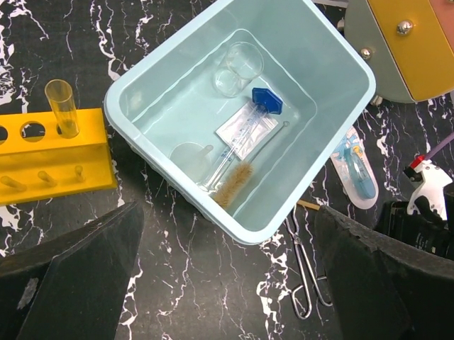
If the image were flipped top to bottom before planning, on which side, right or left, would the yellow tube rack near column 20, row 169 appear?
left
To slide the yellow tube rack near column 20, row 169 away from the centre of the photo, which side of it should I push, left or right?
right
